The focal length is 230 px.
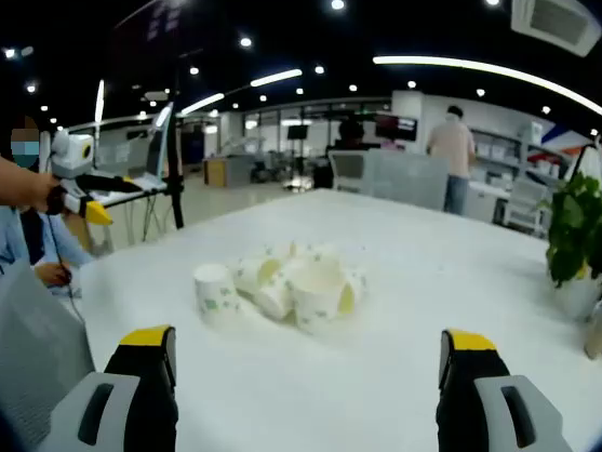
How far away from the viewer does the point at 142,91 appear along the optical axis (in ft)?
11.926

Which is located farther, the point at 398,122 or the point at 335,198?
the point at 398,122

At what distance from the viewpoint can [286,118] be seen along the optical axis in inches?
216.53

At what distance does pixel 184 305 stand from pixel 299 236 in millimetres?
368

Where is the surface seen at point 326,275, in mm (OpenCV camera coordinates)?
(38, 72, 330)

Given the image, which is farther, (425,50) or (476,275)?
(425,50)

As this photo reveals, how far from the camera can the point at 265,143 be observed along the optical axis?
5.664 metres

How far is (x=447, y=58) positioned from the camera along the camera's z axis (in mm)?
2125

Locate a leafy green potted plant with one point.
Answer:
(592, 237)

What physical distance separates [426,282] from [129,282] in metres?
0.617

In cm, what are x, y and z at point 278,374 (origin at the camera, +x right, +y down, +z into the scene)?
(-2.7, 17.3, 22.7)

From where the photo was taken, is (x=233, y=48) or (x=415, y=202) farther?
(x=233, y=48)

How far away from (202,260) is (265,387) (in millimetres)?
351

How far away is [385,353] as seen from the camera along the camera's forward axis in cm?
25.4

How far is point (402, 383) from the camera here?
0.667ft

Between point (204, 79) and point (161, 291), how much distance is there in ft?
17.697

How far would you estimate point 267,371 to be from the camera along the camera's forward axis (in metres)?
0.231

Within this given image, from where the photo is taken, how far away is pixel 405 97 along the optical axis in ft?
13.943
